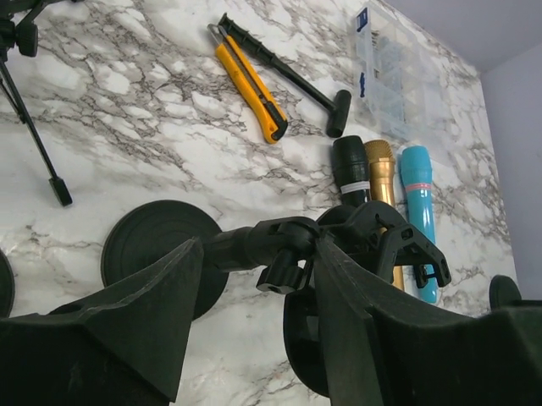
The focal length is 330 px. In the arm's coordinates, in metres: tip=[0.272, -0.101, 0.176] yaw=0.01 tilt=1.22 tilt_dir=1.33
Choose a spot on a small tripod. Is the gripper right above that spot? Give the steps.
Small tripod: pixel (21, 34)
Spot straight below the gripper: (154, 271)
Gap right in the picture ≈ -0.114 m
Gap up in the picture ≈ 0.142 m
Picture right, in the arm's axes = (cos(yaw), sin(yaw)) = (cos(0.01), sin(0.01)) = (1.000, 0.010)
Picture up, in the arm's axes = (-sin(yaw), cos(yaw)) = (-0.010, 1.000)
Move = gap right * picture right + gap up * picture up = -0.114 * (1.000, 0.010) + 0.142 * (-0.010, 1.000) = (-0.115, 0.141) m
New position = tip + move = (0.272, -0.101) + (-0.115, 0.141) = (0.157, 0.040) m
Length of the move = sqrt((-0.115)^2 + 0.141^2) = 0.182 m
Lined up (within 0.02 m)? 0.182 >= 0.02, so no
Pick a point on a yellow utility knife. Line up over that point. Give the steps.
Yellow utility knife: pixel (272, 118)
Spot straight below the gripper: (154, 271)
Gap right in the picture ≈ 0.112 m
Gap up in the picture ≈ 0.175 m
Picture right, in the arm's axes = (cos(yaw), sin(yaw)) = (cos(0.01), sin(0.01)) = (1.000, 0.010)
Picture up, in the arm's axes = (-sin(yaw), cos(yaw)) = (-0.010, 1.000)
Move = gap right * picture right + gap up * picture up = 0.112 * (1.000, 0.010) + 0.175 * (-0.010, 1.000) = (0.110, 0.176) m
New position = tip + move = (0.272, -0.101) + (0.110, 0.176) = (0.382, 0.075) m
Length of the move = sqrt(0.110^2 + 0.176^2) = 0.208 m
Already lined up (within 0.02 m)? 0.208 >= 0.02, so no
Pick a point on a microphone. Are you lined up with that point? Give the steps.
Microphone: pixel (378, 151)
Spot straight below the gripper: (154, 271)
Gap right in the picture ≈ 0.268 m
Gap up in the picture ≈ 0.165 m
Picture right, in the arm's axes = (cos(yaw), sin(yaw)) = (cos(0.01), sin(0.01)) = (1.000, 0.010)
Picture up, in the arm's axes = (-sin(yaw), cos(yaw)) = (-0.010, 1.000)
Move = gap right * picture right + gap up * picture up = 0.268 * (1.000, 0.010) + 0.165 * (-0.010, 1.000) = (0.266, 0.168) m
New position = tip + move = (0.272, -0.101) + (0.266, 0.168) = (0.538, 0.067) m
Length of the move = sqrt(0.266^2 + 0.168^2) = 0.315 m
Lined up (within 0.02 m)? 0.315 >= 0.02, so no
